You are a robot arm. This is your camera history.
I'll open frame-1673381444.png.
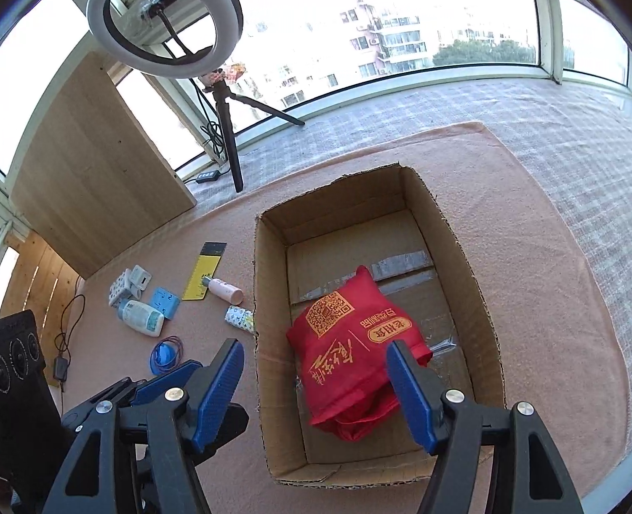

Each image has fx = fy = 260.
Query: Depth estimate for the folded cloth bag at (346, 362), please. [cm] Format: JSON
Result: {"result_cm": 16.6}
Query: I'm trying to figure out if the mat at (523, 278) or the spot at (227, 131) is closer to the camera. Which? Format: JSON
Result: {"result": "mat at (523, 278)"}
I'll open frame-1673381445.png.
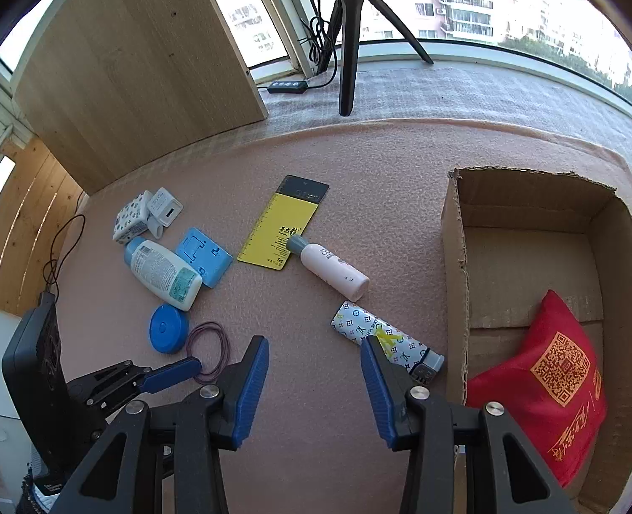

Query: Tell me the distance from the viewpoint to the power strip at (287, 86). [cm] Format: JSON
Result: {"result_cm": 33.2}
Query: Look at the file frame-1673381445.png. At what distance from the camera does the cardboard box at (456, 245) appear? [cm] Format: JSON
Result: {"result_cm": 12.6}
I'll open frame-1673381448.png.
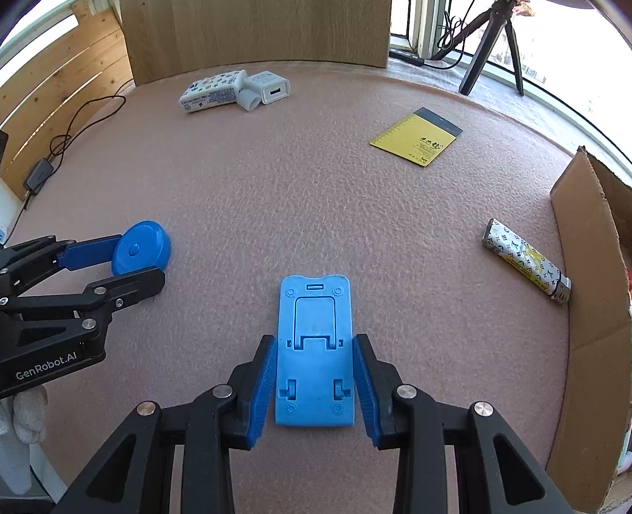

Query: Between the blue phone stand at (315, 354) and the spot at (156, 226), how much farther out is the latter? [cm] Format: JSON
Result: {"result_cm": 3.6}
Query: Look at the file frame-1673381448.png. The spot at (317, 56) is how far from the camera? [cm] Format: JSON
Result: {"result_cm": 30.7}
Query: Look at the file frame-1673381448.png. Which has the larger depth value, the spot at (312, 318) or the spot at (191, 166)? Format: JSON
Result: {"result": "spot at (191, 166)"}
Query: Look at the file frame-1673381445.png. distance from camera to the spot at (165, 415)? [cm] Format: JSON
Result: {"result_cm": 6.0}
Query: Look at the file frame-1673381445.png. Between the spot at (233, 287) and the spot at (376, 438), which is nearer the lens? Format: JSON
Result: {"result": "spot at (376, 438)"}
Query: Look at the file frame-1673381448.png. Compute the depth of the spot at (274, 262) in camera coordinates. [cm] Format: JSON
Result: {"result_cm": 14.9}
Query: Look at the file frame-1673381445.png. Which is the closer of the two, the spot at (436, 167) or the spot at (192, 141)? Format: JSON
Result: {"result": "spot at (436, 167)"}
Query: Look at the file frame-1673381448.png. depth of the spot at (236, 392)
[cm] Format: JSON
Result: {"result_cm": 7.5}
